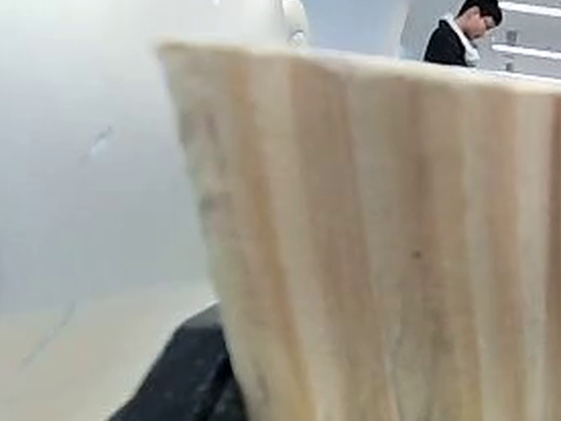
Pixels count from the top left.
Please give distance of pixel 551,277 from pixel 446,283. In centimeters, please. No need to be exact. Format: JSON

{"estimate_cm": 1}

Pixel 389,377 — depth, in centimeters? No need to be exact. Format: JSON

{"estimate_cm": 6}

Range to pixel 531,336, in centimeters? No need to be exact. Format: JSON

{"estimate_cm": 6}

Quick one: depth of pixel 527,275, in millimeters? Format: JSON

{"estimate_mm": 56}

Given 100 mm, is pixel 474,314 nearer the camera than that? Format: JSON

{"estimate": true}

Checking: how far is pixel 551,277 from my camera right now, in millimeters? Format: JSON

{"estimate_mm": 55}

